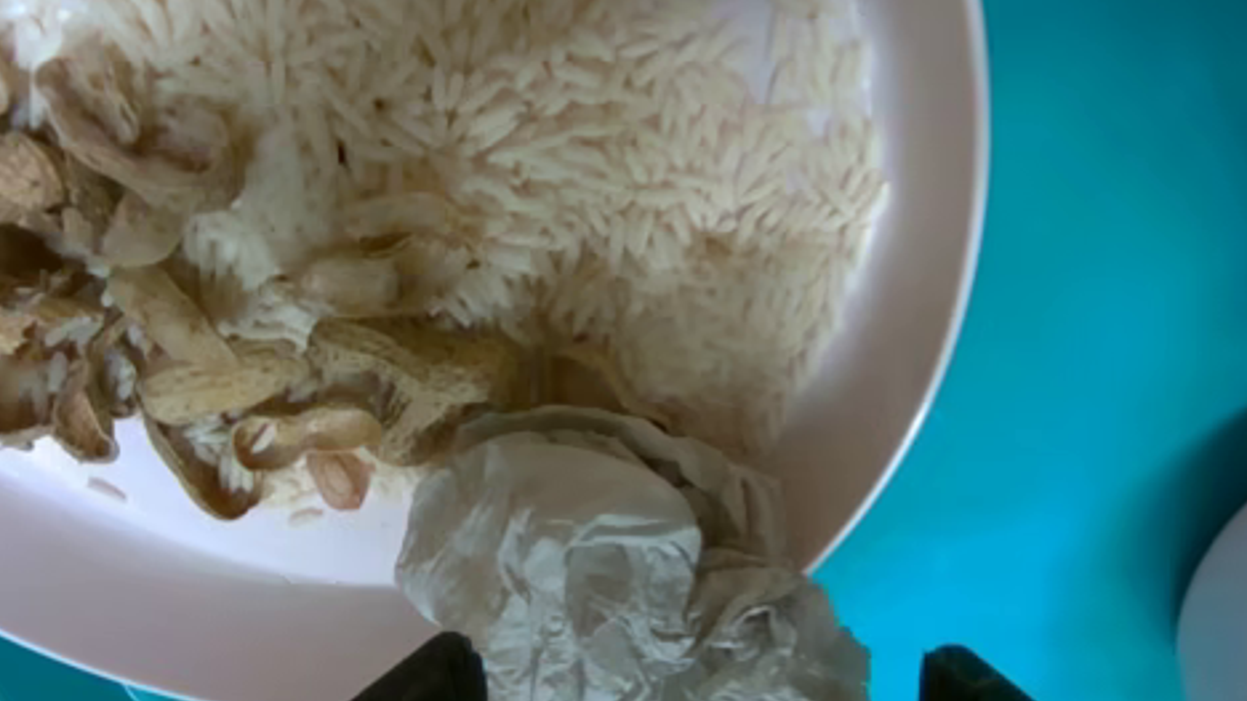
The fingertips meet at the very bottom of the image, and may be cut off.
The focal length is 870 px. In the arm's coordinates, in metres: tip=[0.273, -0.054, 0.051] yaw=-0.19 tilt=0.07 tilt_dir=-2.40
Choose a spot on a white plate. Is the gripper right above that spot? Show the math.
White plate: pixel (249, 614)
Going straight down, the gripper lands at: (703, 561)
Gap right in the picture ≈ -0.084 m
Gap up in the picture ≈ -0.041 m
Picture right, in the arm's axes = (cos(yaw), sin(yaw)) = (cos(-0.19), sin(-0.19)) = (0.982, -0.189)
Picture up, in the arm's axes = (-sin(yaw), cos(yaw)) = (0.189, 0.982)
Move = gap right * picture right + gap up * picture up = -0.084 * (0.982, -0.189) + (-0.041) * (0.189, 0.982) = (-0.090, -0.024) m
New position = tip + move = (0.273, -0.054) + (-0.090, -0.024) = (0.183, -0.078) m
Length of the move = sqrt((-0.090)^2 + (-0.024)^2) = 0.093 m
Lined up (within 0.02 m)? 0.093 >= 0.02, so no
